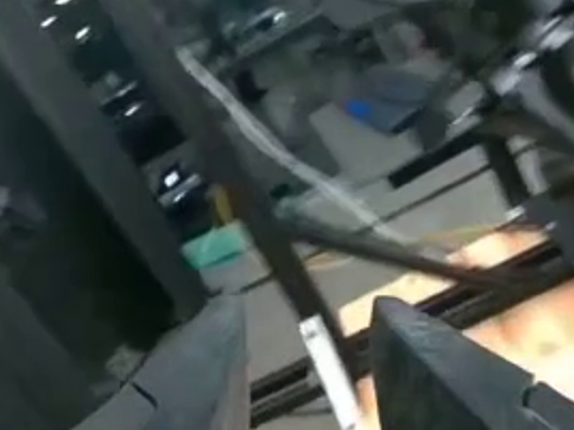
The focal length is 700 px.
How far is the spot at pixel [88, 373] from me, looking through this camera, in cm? I'd say 285.9 cm.
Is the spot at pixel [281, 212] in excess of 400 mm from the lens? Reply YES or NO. YES
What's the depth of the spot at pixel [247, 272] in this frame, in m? The depth is 3.554 m.
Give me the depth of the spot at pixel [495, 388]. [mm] Around 75 mm.
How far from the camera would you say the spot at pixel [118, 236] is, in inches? The spot at pixel [118, 236] sits about 127.4 in away.
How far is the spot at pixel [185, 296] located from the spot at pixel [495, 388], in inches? Somewhere around 128.9 in.
